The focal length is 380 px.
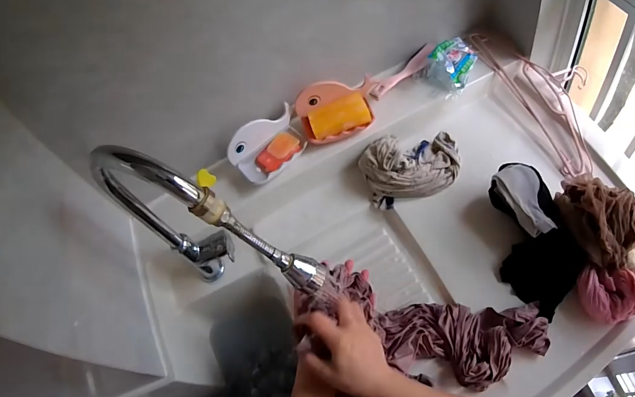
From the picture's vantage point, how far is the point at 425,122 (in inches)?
26.58

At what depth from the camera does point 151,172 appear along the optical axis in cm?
35.6

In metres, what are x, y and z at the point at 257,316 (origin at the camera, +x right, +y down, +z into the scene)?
(-0.118, 0.228, 0.694)

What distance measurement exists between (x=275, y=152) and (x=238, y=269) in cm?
22.6

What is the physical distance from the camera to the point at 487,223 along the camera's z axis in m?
0.58

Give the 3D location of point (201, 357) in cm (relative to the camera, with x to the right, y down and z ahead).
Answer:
(-22.7, 30.7, 65.4)

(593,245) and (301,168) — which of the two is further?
(301,168)

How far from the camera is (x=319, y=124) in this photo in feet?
2.15

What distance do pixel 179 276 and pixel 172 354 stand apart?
0.18m

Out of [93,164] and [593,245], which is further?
[593,245]

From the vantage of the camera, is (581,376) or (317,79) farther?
(317,79)

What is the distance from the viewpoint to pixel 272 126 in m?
0.68

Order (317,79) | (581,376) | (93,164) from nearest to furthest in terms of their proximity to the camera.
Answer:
(93,164)
(581,376)
(317,79)

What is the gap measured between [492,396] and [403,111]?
52.0cm

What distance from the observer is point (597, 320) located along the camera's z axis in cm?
43.2

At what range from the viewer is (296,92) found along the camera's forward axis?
65.6cm

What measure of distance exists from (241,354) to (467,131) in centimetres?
62.1

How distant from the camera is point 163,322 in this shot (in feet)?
1.97

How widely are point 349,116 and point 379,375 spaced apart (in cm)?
42.8

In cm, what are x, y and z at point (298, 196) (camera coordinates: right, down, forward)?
(-3.4, -0.3, 67.7)

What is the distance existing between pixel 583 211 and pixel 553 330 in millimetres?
188

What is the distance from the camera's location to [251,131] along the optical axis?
2.125 ft

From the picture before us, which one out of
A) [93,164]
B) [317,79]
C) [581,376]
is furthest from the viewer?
[317,79]
